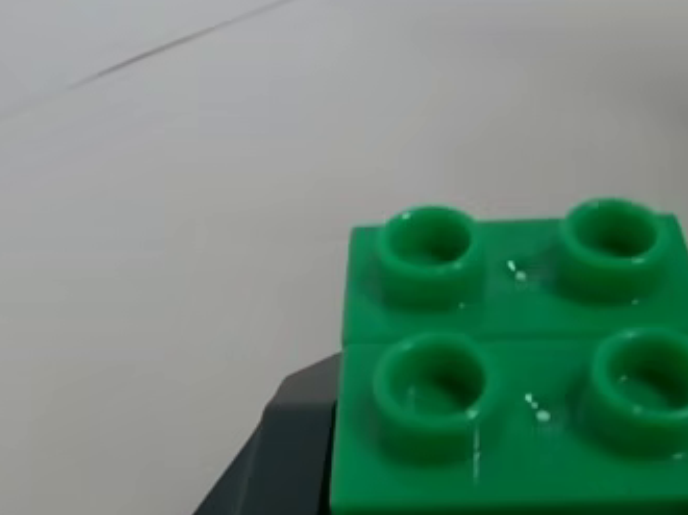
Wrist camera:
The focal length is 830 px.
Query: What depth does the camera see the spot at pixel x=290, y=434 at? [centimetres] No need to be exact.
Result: 7 centimetres
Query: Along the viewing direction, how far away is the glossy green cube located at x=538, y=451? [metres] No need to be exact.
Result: 0.06 metres
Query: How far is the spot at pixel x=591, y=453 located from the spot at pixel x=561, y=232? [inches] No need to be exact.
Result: 1 inch
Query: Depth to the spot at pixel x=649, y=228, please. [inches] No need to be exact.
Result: 3 inches
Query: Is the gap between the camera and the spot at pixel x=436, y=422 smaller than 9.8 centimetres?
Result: yes
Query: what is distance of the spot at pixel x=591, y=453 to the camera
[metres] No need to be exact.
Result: 0.06 metres
